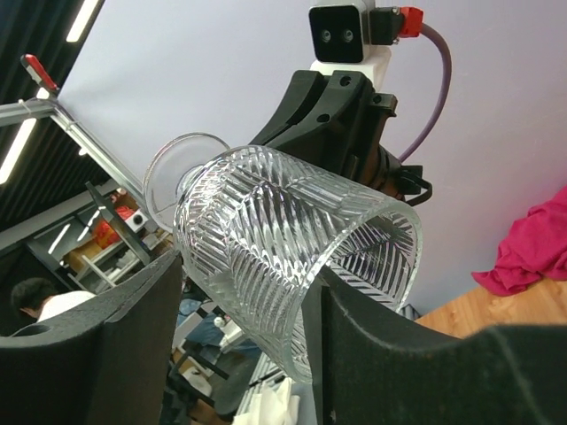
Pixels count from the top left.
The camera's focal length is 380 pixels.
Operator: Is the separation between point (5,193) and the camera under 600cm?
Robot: Yep
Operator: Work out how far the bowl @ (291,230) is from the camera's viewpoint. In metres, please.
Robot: Close to 0.126m.
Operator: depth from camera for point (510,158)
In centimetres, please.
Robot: Looks like 70.2cm.
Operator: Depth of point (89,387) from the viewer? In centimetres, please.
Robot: Depth: 6.2cm.
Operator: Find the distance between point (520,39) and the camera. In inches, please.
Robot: Roughly 24.8in from the viewpoint.
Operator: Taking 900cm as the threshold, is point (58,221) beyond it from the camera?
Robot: Nope
